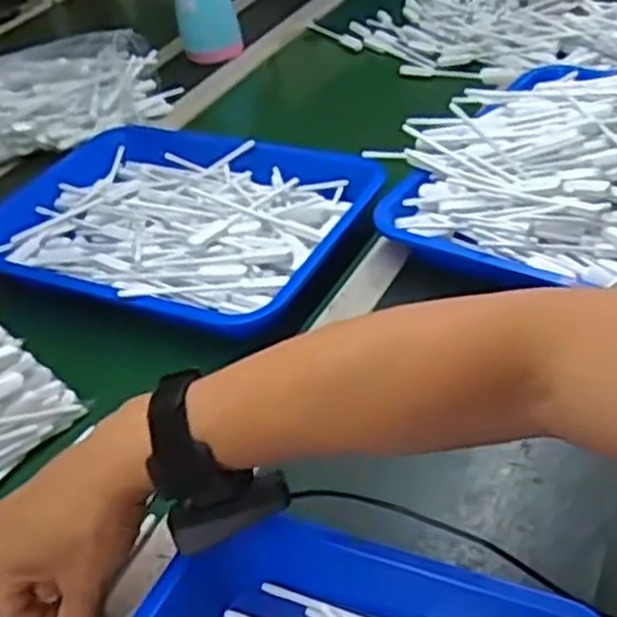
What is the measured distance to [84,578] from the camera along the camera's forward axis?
1.483 feet

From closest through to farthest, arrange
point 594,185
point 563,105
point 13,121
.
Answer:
point 594,185
point 563,105
point 13,121

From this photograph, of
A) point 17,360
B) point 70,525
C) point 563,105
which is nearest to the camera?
point 70,525

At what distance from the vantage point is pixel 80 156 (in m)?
0.95

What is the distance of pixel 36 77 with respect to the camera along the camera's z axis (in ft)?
3.34

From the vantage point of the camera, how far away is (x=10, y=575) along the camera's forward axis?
0.45 m

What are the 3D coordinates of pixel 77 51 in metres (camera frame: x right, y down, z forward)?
(-0.281, -0.313, 1.056)

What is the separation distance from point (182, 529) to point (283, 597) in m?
0.08

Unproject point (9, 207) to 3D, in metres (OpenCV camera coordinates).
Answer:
(-0.307, -0.102, 0.880)

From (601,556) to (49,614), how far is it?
1.128ft

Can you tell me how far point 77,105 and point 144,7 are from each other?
0.71 meters

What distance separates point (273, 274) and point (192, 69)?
1.930 feet

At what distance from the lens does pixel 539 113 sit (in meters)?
0.79

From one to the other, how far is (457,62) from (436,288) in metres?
0.47

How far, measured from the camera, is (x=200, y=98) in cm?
108.5

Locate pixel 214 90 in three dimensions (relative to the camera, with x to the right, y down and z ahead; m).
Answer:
(-0.120, -0.284, 1.102)

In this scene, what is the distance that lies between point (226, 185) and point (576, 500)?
1.579ft

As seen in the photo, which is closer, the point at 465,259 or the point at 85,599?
the point at 85,599

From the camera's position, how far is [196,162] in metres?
0.91

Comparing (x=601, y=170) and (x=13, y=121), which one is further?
(x=13, y=121)

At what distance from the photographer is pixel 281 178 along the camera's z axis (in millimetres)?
851

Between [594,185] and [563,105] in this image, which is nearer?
[594,185]

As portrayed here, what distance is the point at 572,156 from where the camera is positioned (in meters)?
0.72
